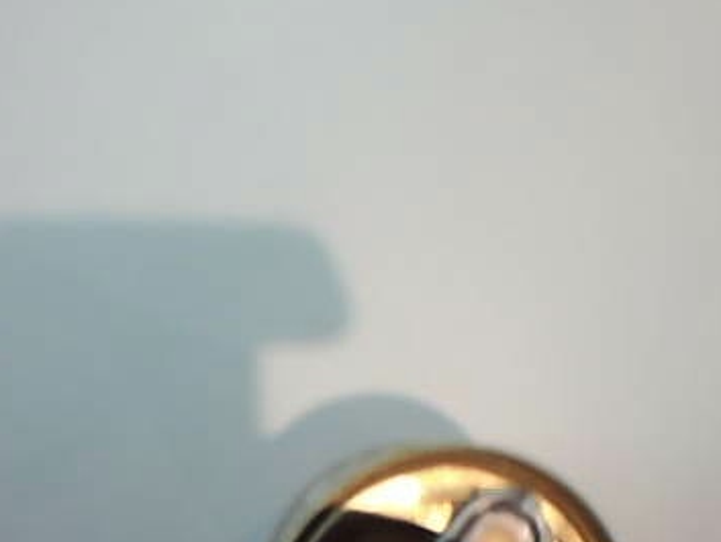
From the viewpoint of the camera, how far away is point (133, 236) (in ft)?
0.665

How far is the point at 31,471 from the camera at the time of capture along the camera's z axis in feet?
0.637

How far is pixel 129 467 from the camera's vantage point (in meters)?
0.195

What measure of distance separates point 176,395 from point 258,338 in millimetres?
20

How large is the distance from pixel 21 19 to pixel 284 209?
0.218 ft

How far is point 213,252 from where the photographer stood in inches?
8.00

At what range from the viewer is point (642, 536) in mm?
199

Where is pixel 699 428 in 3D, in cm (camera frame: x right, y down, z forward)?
(7.8, 3.6, 20.4)

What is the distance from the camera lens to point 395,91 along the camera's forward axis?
212 mm

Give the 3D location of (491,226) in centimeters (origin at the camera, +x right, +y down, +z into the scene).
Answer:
(2.9, -1.0, 20.8)

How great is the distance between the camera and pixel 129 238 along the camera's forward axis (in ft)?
0.665

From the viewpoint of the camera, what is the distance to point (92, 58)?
208 mm

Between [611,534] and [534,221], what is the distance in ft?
0.238

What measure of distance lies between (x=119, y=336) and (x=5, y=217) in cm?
3.3

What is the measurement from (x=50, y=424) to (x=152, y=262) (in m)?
0.038

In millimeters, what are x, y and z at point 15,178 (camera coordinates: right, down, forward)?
(-70, -19, 203)

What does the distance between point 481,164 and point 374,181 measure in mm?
25

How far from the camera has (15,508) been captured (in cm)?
19.3
